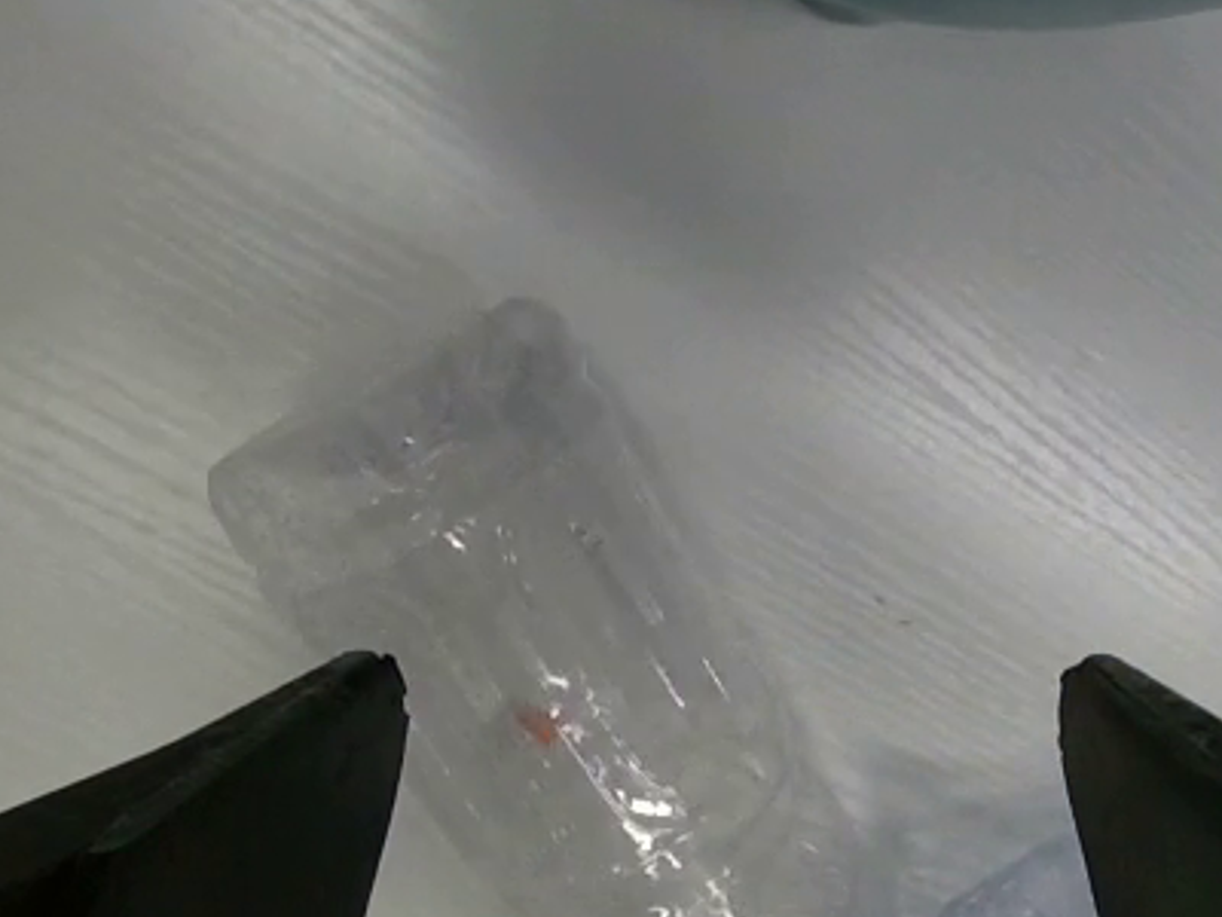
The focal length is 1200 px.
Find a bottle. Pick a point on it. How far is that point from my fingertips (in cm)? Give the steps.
Where the fingertips would meet: at (731, 682), depth ~ 14.9 cm
Bottle: at (468, 521), depth ~ 22.3 cm
Ahead = object depth - fingertip depth = 22.3 - 14.9 = 7.4 cm
Right of the fingertips ~ -5.2 cm
Down from the fingertips ~ -2.2 cm
Distance = sqrt(ahead**2 + right**2 + down**2) = sqrt(7.4**2 + (-5.2)**2 + (-2.2)**2) = 9.3 cm
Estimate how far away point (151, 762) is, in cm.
10.7
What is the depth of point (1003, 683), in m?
0.256
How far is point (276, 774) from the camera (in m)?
0.115
